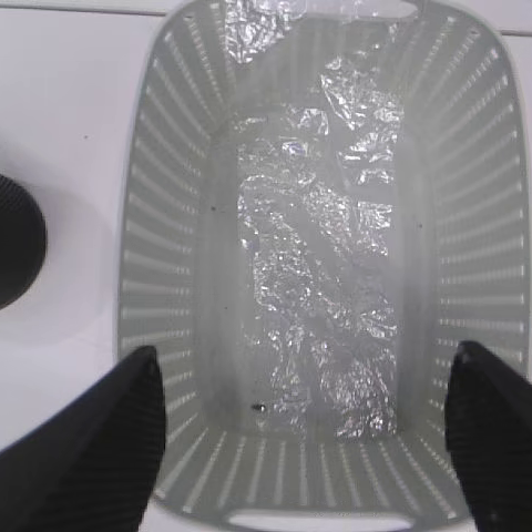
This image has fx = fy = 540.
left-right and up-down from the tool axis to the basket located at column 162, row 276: Left by 63 mm, down by 44 mm
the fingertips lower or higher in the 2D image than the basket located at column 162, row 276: Lower
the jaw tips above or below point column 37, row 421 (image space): Above
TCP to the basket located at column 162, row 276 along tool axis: 126 mm
